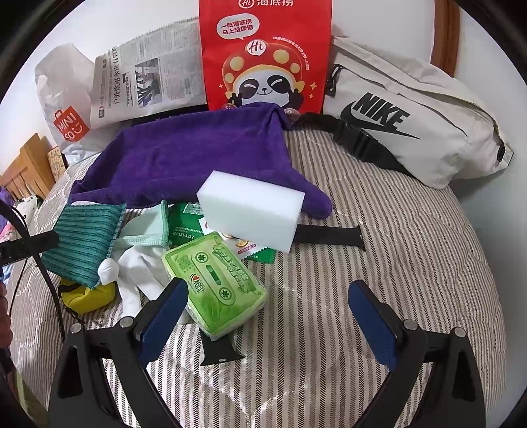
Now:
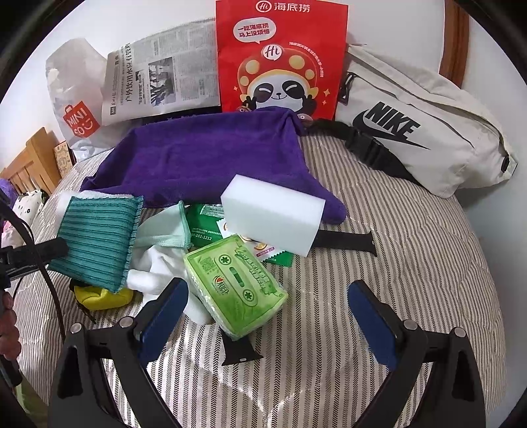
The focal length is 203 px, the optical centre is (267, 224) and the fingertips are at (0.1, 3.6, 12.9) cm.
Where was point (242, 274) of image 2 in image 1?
[219, 272]
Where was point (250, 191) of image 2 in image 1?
[227, 187]
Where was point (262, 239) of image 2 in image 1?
[243, 236]
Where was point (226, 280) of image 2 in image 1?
[202, 278]
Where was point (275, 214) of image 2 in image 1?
[253, 209]
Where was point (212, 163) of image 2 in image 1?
[197, 162]
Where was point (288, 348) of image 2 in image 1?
[269, 349]
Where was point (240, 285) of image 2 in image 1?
[216, 283]
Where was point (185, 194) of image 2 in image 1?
[168, 194]
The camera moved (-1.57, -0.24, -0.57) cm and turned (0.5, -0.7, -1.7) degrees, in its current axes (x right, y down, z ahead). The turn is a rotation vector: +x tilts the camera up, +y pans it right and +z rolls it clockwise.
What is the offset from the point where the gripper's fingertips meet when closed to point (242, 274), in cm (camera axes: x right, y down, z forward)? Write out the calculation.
Match in image 1: (219, 272)
Lens distortion: small
Without the rotation = (219, 272) rotated by (-0.5, 0.7, 1.7) degrees = (220, 272)
Disparity in x = 220 - 242 = -22 px
Pixels from centre = 220 - 267 = -47 px
Depth = (focal length × move right - pixels from centre × move ahead) / disparity = (203 × (-1.57) - (-47) × (-0.57)) / (-22) = (-318.71 - 26.79) / (-22) = -345.5 / (-22) = 15.7 cm
Right of the camera = (x - centre x) × depth / focal length = (242 - 267) × 15.7 / 203 = -1.9 cm
Down from the camera = (y - centre y) × depth / focal length = (274 - 224) × 15.7 / 203 = 3.9 cm
Offset = (right, down, depth) - fingertips = (-1.9, 3.9, 15.7) - (0.1, 3.6, 12.9) = (-2.0, 0.3, 2.8) cm
Would the fingertips close on that exact spot? no
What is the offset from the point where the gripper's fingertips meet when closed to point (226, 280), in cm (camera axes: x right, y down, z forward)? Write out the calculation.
Match in image 1: (202, 278)
Lens distortion: too large to triangulate
Depth by eye ≈ 14.0 cm
Right of the camera ≈ -3.0 cm
Down from the camera ≈ 4.1 cm
Offset = (right, down, depth) - fingertips = (-3.0, 4.1, 14.0) - (0.1, 3.6, 12.9) = (-3.1, 0.5, 1.1) cm
Would the fingertips close on that exact spot? maybe
